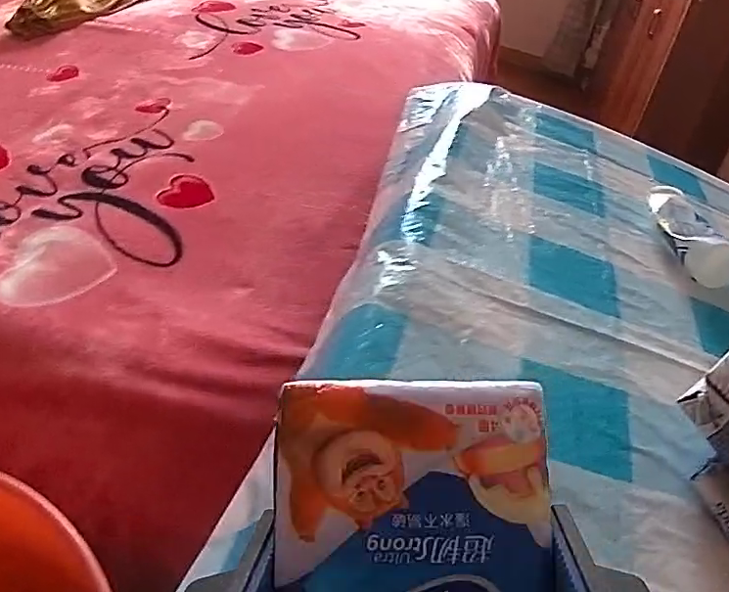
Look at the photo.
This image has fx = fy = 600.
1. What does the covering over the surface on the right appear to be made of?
It appears to be made of thin, shiny plastic.
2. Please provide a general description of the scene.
The scene shows an indoor room with a pink bedspread decorated with hearts and lettering on the left, beside a surface with a blue and white checked covering on the right. A packet printed with a cartoon animal is between the gripper's jaws at the bottom, and part of a rounded orange object is visible in the lower left corner. Brown wooden furniture stands in the background at the upper right.
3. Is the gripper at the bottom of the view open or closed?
Open, around a packet
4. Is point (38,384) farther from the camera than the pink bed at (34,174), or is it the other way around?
The pink bed at (34,174).
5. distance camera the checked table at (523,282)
About 12.5 inches.
